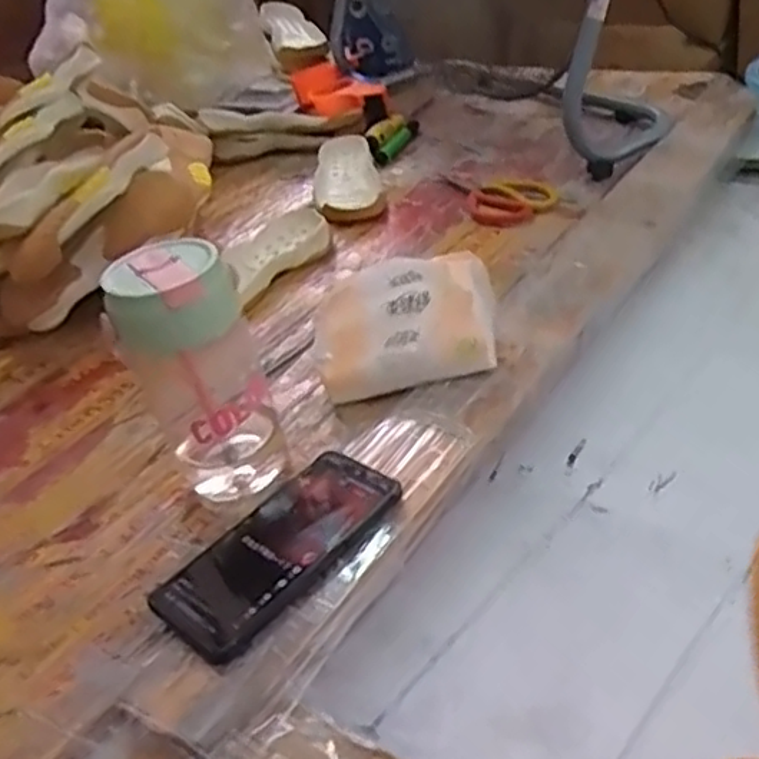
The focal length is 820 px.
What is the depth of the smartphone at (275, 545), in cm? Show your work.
Opposite edges: (179, 636), (366, 465)
True span parallel to the image plane ~ 17.1 cm
Span in pixels = sqrt((366 - 179)**2 + (636 - 465)**2) = 253 px
Distance = focal length * true span / span in pixels = 820 * 17.1 / 253 = 55.4 cm
